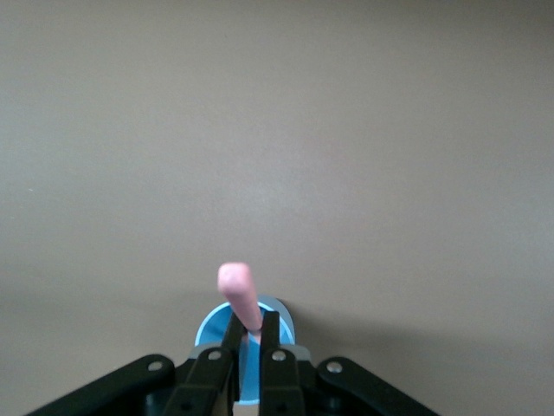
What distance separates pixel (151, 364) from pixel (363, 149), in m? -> The distance is about 0.32 m.
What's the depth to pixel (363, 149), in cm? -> 37 cm from the camera.
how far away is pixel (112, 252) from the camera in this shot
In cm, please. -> I'd estimate 39 cm.
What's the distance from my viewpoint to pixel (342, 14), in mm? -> 387 mm or so.
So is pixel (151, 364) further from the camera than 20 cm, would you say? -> No.
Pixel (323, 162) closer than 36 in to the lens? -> Yes.
